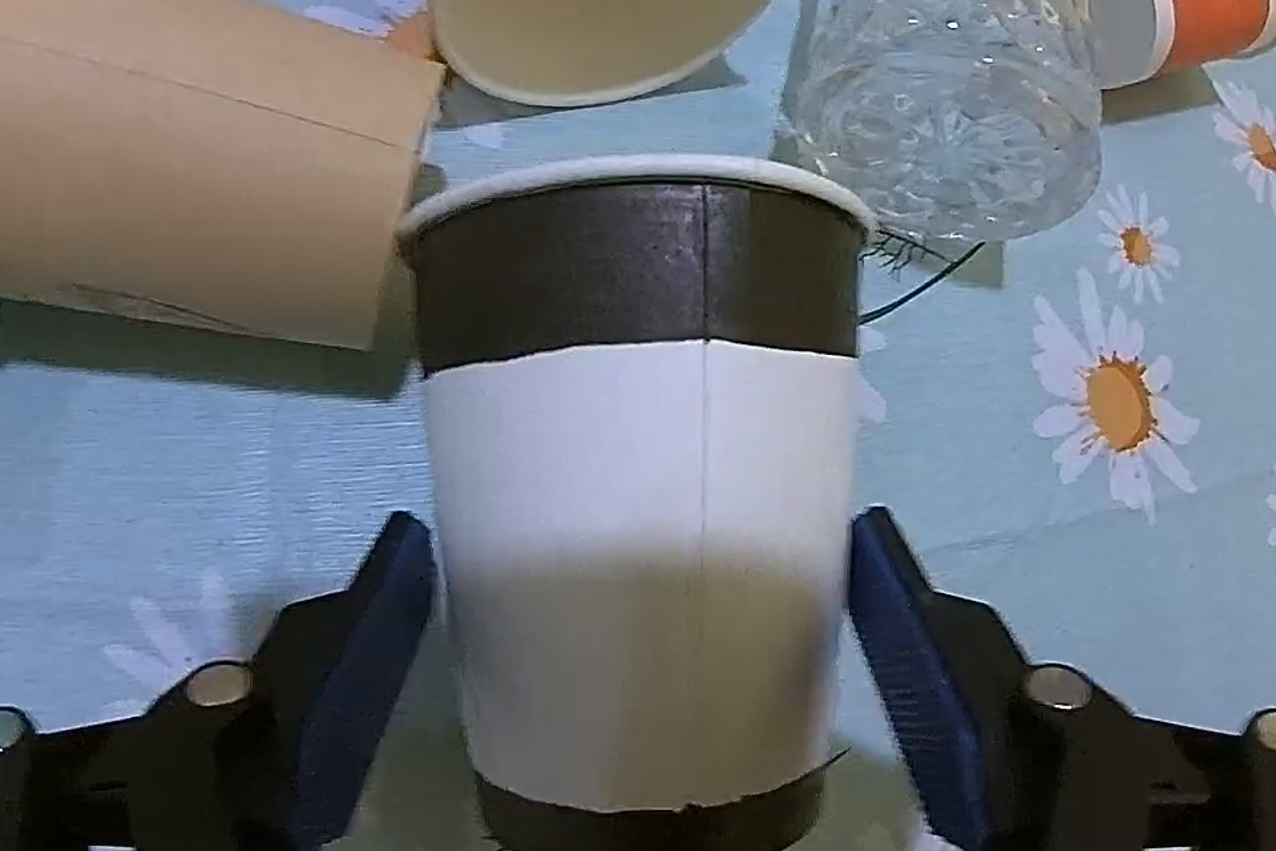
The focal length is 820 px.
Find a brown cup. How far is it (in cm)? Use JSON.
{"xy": [97, 129], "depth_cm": 9.6}
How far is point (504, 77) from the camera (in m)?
0.17
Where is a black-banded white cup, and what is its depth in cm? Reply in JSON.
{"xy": [637, 334], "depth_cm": 9.5}
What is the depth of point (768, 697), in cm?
9.7
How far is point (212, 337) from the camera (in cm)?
14.5
